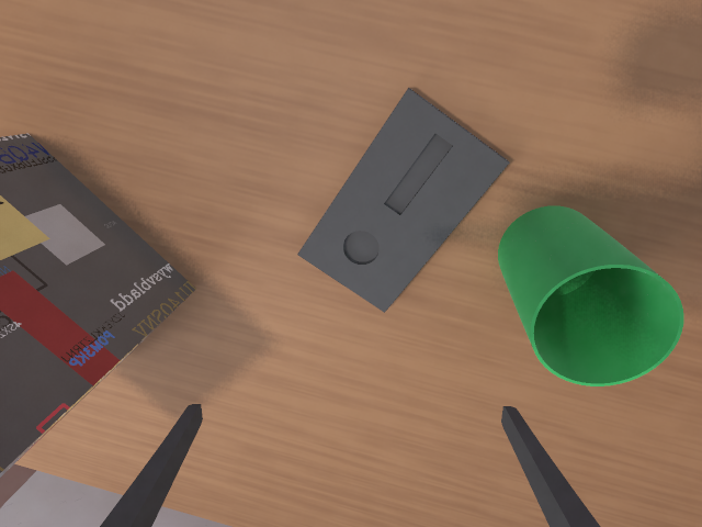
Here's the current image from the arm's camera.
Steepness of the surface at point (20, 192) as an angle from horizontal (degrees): 90
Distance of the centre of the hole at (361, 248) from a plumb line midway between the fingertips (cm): 3.2
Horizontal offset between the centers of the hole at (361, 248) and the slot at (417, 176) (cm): 5.9
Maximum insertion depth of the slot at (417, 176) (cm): 0.4
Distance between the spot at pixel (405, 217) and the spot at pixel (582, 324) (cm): 12.1
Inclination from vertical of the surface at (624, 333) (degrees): 0
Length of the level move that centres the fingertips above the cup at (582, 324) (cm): 10.4
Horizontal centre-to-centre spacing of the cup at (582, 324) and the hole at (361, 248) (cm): 12.0
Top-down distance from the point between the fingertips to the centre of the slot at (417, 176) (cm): 2.7
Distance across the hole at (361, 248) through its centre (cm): 2.4
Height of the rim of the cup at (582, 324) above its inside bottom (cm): 8.8
